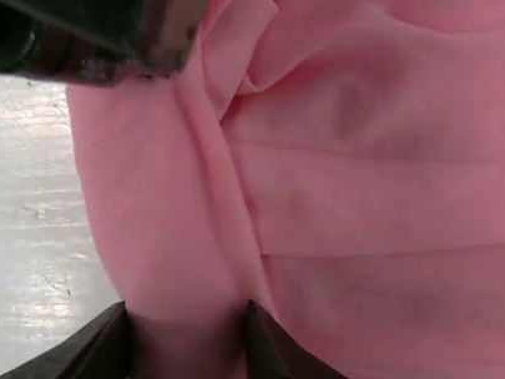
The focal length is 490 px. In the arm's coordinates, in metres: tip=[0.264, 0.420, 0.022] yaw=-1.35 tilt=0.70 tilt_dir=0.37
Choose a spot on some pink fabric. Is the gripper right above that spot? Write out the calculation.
Pink fabric: at (364, 160)
Going straight down, the gripper lands at: (187, 317)
Gap right in the image ≈ 0.052 m
Gap up in the image ≈ 0.047 m
Image right, in the arm's axes = (cos(yaw), sin(yaw)) = (cos(-1.35), sin(-1.35)) = (0.219, -0.976)
Image up, in the arm's axes = (-sin(yaw), cos(yaw)) = (0.976, 0.219)
Move = gap right × image right + gap up × image up = 0.052 × (0.219, -0.976) + 0.047 × (0.976, 0.219) = (0.057, -0.040) m
Goal = tip + move = (0.264, 0.420) + (0.057, -0.040) = (0.321, 0.380) m
Distance to move = √(0.057² + (-0.040)²) = 0.070 m
Lined up (within 0.02 m)? 0.070 ≥ 0.02, so no
